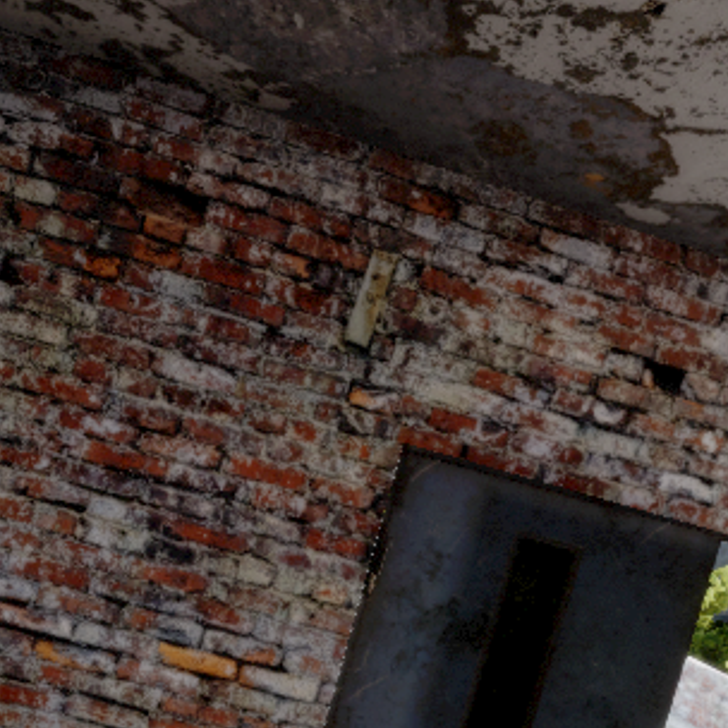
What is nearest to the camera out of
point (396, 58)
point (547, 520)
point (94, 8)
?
point (396, 58)

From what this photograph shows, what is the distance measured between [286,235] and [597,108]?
111cm

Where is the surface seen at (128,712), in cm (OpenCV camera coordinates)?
(-88, 130, 262)

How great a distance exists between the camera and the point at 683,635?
8.92 ft

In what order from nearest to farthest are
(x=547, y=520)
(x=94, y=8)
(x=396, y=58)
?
1. (x=396, y=58)
2. (x=94, y=8)
3. (x=547, y=520)

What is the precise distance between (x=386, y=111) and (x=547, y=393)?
1144 mm

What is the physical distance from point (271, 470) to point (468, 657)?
1.01m

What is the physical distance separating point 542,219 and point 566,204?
0.31 feet

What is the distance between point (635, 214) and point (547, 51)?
3.17 ft

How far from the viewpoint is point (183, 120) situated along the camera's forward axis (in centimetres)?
291

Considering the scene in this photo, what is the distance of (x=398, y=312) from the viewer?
9.63ft

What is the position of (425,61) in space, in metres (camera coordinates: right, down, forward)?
(0.16, -0.81, 2.37)

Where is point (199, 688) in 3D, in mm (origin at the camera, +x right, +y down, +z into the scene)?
(-616, 1216, 2662)

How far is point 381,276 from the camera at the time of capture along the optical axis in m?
2.94

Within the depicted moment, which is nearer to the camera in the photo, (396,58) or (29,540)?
(396,58)

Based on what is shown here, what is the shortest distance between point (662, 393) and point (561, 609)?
36.2 inches

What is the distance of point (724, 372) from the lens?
308cm

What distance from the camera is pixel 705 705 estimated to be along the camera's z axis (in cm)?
1001

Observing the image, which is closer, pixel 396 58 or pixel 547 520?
pixel 396 58

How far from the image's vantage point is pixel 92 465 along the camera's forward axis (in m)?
2.71

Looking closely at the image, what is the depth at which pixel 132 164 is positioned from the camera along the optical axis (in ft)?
9.41

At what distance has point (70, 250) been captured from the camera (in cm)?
280

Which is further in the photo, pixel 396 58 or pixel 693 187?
pixel 693 187
